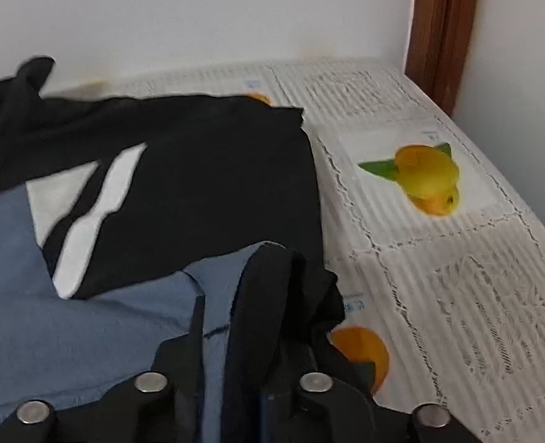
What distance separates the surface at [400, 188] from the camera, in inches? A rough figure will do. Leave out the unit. 10
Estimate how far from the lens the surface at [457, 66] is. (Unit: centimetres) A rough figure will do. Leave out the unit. 41
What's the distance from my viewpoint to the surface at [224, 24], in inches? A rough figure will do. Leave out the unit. 15
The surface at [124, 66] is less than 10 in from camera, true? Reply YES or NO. NO.
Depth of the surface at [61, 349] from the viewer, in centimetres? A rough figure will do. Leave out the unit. 15
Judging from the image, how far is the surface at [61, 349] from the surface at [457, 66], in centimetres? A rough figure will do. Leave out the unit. 48
